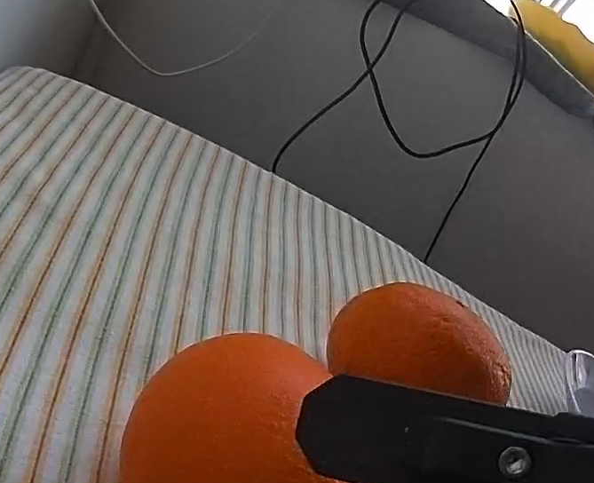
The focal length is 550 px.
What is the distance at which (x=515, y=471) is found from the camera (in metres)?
0.073

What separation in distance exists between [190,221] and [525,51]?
416 mm

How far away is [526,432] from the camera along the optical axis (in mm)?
78

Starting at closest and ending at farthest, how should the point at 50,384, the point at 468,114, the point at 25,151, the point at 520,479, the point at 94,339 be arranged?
the point at 520,479 < the point at 50,384 < the point at 94,339 < the point at 25,151 < the point at 468,114

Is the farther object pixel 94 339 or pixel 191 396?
pixel 94 339

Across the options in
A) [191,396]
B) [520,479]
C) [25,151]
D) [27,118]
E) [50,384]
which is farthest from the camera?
[27,118]

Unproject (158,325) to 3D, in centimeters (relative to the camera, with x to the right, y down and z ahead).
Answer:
(-5.1, 3.0, 19.3)

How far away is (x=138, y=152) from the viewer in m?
0.283

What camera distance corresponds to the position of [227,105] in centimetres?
52.5

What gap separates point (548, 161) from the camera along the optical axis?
55.9 centimetres

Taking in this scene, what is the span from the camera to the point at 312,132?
1.785 feet

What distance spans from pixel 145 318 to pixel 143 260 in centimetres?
3.3

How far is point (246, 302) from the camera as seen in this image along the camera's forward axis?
0.766 feet

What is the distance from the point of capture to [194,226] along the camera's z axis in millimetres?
255

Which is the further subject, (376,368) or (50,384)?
(376,368)

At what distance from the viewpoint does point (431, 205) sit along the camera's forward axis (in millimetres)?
592

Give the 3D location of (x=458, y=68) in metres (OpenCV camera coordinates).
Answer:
(0.158, -0.176, 0.506)

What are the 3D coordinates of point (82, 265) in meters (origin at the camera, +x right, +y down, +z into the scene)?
(-0.081, 0.007, 0.195)

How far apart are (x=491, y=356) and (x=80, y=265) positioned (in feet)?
0.511

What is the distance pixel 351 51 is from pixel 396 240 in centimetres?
22.1

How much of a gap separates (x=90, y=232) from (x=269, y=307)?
0.084 metres

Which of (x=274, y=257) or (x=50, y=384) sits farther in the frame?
(x=274, y=257)

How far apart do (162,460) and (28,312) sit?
0.285 ft
